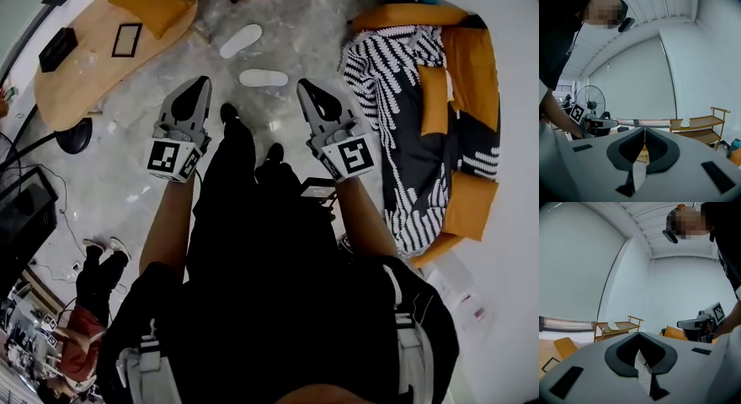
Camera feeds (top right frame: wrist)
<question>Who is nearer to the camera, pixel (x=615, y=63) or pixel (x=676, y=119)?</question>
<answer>pixel (x=676, y=119)</answer>
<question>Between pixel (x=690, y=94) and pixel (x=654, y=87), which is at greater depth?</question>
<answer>pixel (x=654, y=87)</answer>
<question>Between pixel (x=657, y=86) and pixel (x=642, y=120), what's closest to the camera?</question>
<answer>pixel (x=657, y=86)</answer>
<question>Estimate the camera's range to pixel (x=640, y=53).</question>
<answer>roughly 120.7 cm</answer>
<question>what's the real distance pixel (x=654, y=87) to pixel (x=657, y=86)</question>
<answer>roughly 7.3 cm</answer>
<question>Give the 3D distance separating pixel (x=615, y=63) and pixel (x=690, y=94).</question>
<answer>roughly 201.5 cm</answer>
